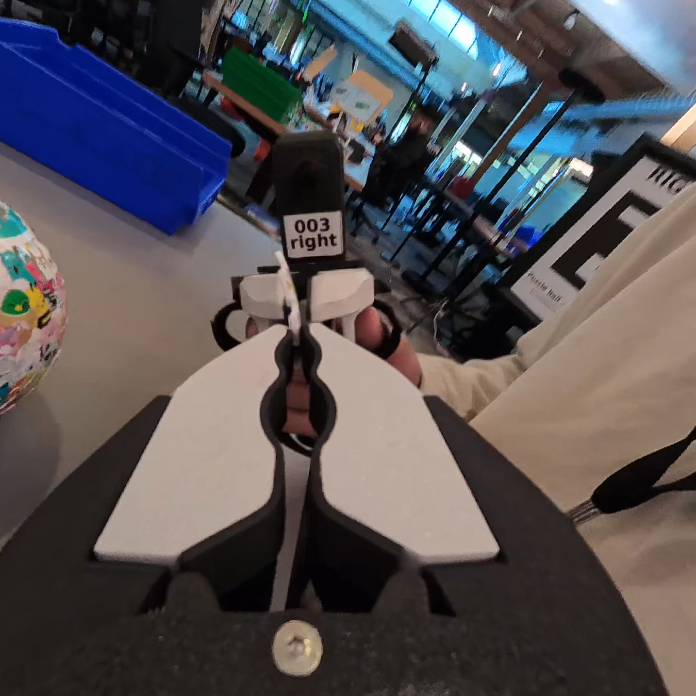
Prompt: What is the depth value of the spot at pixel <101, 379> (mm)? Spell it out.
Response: Two hundred ninety-four millimetres.

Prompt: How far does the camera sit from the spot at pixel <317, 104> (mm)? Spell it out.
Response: Two thousand eight hundred eighty-four millimetres.

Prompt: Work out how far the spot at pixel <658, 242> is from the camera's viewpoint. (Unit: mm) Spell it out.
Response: Three hundred forty-five millimetres.

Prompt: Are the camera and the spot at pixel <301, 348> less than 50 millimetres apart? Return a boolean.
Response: False

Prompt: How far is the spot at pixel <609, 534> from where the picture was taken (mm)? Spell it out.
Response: Two hundred forty-four millimetres.

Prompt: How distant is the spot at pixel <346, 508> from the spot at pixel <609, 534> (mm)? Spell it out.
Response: Two hundred thirty-eight millimetres.

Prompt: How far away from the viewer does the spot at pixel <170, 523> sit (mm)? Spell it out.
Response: Sixty-three millimetres.

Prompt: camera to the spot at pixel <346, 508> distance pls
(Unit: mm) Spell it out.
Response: Sixty-nine millimetres.

